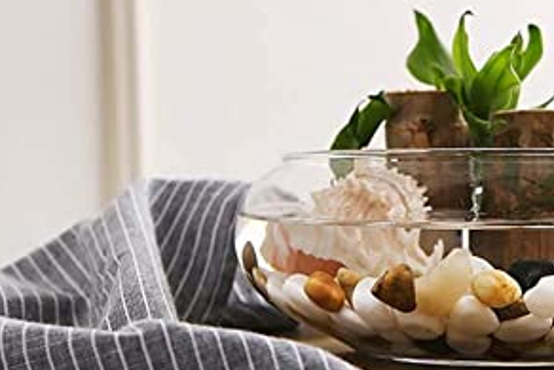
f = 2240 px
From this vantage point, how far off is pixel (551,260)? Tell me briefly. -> Pixel (551,260) has a depth from the camera of 1026 millimetres.
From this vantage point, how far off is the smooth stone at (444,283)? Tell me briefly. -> The smooth stone at (444,283) has a depth from the camera of 1025 millimetres.
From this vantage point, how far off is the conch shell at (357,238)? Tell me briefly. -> The conch shell at (357,238) has a depth from the camera of 1045 millimetres.
